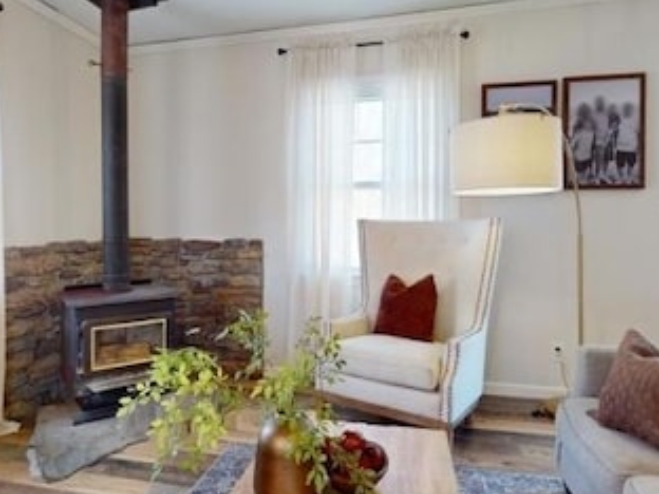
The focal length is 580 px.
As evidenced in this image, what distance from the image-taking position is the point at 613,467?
1.68 metres

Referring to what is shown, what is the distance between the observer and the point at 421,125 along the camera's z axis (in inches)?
144

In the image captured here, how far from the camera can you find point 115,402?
305 cm

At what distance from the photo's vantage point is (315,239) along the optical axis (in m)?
3.80

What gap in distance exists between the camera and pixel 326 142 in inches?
149

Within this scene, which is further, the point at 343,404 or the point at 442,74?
the point at 442,74

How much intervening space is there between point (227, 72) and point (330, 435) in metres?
3.20

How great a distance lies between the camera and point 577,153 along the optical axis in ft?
11.8

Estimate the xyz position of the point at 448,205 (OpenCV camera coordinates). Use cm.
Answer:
(72, -25, 366)

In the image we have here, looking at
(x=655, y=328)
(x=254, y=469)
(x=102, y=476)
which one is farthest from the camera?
(x=655, y=328)

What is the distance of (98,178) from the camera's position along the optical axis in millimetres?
3938

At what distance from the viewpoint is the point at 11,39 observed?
3154 millimetres

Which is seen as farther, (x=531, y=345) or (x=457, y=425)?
(x=531, y=345)

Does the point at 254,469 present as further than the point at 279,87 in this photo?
No

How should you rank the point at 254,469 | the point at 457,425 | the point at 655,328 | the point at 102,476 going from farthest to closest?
the point at 655,328
the point at 457,425
the point at 102,476
the point at 254,469

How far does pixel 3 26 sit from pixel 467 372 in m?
3.06

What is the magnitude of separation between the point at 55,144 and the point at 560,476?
3.28 metres

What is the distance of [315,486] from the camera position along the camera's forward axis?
4.21 ft

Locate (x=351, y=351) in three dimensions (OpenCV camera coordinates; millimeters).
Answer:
(103, 533, 2923)

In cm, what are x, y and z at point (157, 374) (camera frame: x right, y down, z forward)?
(-38, 28, 124)

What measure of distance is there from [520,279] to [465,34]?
1.54 metres

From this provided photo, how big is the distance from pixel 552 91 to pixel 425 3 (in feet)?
3.02

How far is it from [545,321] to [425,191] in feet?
3.55
